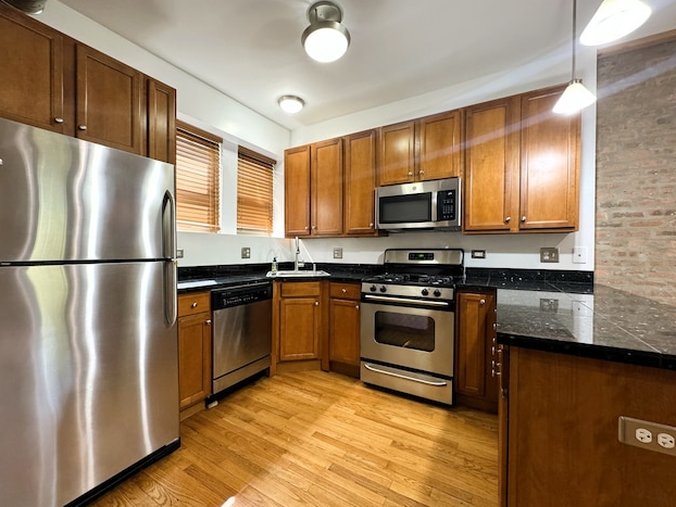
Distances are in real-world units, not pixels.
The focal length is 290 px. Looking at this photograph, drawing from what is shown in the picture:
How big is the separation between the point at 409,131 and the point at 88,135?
234cm

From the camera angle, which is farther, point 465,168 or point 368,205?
point 368,205

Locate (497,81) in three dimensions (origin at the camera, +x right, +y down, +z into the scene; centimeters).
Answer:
(141, -152, 255)

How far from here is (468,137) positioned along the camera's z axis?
2420 millimetres

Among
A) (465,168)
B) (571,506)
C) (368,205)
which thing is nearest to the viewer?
(571,506)

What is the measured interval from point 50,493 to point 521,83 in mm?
3935

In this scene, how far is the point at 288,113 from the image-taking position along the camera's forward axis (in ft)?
10.5

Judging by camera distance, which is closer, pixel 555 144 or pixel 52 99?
pixel 52 99

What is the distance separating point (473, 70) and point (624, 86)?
1091mm

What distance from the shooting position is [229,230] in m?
3.01

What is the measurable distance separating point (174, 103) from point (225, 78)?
2.93ft

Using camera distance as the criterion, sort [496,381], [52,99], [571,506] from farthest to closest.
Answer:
[496,381]
[52,99]
[571,506]

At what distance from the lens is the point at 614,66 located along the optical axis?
2223 millimetres

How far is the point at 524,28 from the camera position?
2.00 m

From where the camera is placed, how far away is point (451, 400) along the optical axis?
2.17 meters

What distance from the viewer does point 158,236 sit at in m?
1.56

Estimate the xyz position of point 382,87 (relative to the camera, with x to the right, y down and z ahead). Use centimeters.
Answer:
(42, -157, 272)

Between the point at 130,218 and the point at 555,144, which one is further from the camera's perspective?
the point at 555,144

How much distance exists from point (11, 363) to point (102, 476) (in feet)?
2.32

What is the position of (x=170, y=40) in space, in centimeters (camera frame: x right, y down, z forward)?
(-123, -156, 210)

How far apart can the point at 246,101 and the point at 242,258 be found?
5.33 ft

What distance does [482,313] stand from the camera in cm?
210

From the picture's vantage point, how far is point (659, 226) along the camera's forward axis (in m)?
2.07
